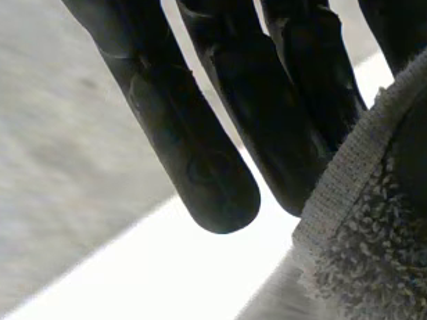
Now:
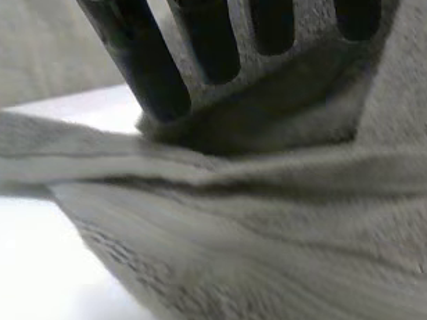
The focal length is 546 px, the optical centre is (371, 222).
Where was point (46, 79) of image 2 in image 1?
[87, 232]
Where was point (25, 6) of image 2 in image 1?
[37, 166]
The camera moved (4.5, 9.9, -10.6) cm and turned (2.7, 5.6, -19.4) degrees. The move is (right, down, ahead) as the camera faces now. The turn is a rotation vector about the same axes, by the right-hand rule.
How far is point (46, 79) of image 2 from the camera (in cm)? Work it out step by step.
In image 1: (87, 232)
Lens distortion: small
Without the rotation = (87, 232) rotated by (-2.7, -5.6, 19.4) degrees = (26, 149)
Parallax in y = 149 - 79 = 70 px
Pixels from centre = 149 - 222 = -73 px
Depth = (focal length * move down - pixels from centre * move ahead) / parallax = (546 * 9.9 - (-73) * (-10.6)) / 70 = (5405.4 - 773.8) / 70 = 4631.6 / 70 = 66.2 cm
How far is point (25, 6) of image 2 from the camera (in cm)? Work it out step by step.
In image 1: (37, 166)
Lens distortion: too large to triangulate
Estimated depth ≈ 62.4 cm
